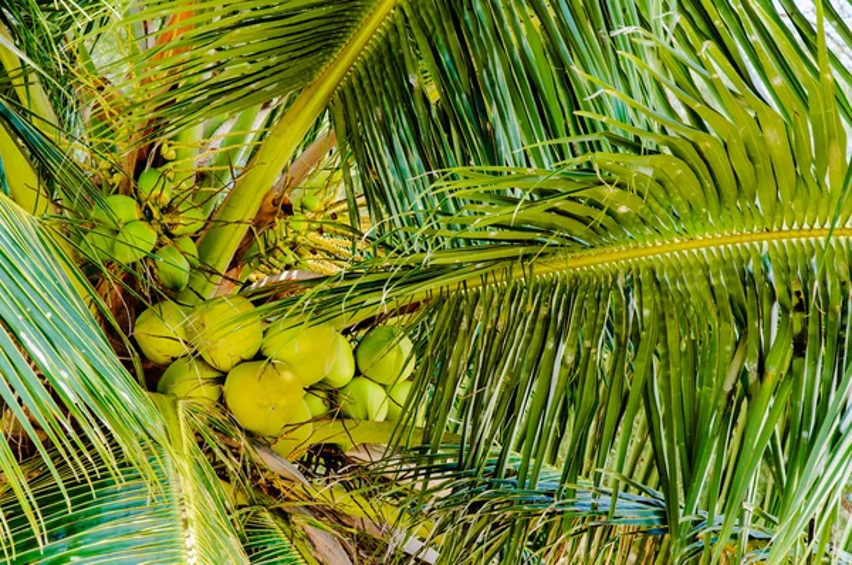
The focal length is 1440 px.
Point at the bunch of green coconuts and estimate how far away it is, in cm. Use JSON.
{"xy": [276, 366], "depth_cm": 345.2}
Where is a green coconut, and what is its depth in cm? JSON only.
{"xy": [263, 396], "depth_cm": 343.4}
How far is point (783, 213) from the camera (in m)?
2.88
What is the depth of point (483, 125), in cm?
355.0
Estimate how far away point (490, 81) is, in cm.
345.7
